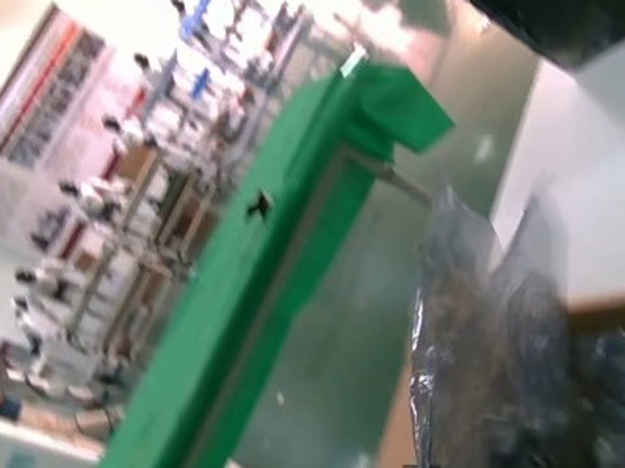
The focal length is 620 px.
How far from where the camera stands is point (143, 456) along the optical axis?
1.249m

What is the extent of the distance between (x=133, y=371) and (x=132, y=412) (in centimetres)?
561.5

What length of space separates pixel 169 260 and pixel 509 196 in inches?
268.82

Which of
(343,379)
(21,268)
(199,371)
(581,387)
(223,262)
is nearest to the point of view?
(581,387)

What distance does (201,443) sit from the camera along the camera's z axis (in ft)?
3.844

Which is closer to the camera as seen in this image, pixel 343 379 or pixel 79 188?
pixel 343 379

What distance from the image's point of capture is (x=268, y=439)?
2.733 meters

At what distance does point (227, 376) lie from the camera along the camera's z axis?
1159 mm

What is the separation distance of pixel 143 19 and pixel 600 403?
26.056 feet

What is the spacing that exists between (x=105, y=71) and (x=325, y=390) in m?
5.963

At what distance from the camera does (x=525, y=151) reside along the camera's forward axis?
1.651 ft

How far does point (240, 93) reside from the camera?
738.4cm

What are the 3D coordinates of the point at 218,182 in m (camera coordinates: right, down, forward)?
(-1.067, -0.591, 7.291)

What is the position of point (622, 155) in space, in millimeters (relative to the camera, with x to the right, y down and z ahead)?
(207, -53, 393)

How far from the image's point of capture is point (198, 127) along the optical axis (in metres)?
7.315

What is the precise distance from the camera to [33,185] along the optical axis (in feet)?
23.257

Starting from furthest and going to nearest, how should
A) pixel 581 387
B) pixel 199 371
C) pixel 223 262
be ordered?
pixel 223 262 > pixel 199 371 > pixel 581 387

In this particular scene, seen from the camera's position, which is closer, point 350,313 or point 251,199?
point 251,199

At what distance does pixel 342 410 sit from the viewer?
2273 millimetres

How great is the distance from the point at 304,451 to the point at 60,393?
3.470ft

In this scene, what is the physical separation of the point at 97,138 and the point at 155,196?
0.933 metres

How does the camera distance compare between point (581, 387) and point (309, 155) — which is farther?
point (309, 155)

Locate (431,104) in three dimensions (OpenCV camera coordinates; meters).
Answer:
(0.239, -0.260, 1.222)
